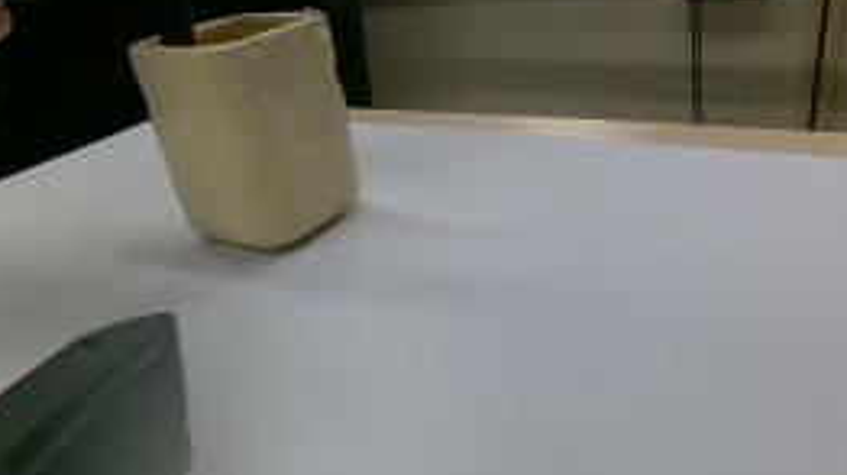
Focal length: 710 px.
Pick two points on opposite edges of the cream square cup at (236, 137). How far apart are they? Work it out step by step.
True span ≈ 9.8 cm
Opposite edges: (164, 158), (345, 106)
Span in the image = √((345 − 164)² + (158 − 106)²) = 188 px
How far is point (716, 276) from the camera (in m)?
0.298
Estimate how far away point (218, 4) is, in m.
1.058
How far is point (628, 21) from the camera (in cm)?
143.1
